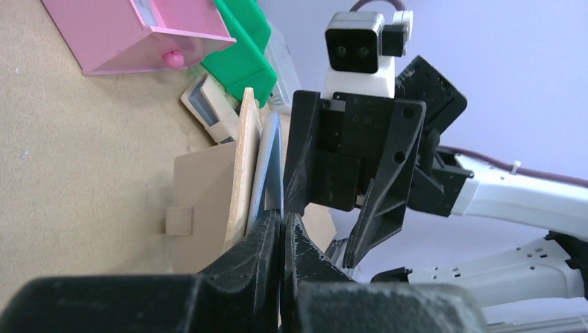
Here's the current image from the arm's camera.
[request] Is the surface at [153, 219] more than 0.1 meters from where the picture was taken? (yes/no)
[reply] Yes
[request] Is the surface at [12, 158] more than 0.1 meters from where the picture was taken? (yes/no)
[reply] Yes
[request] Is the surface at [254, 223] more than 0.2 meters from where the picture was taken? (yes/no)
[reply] No
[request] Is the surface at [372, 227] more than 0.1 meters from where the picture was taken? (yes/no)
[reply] Yes
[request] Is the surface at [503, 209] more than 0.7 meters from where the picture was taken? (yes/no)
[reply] No
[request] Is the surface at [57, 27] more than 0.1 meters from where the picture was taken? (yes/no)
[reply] Yes
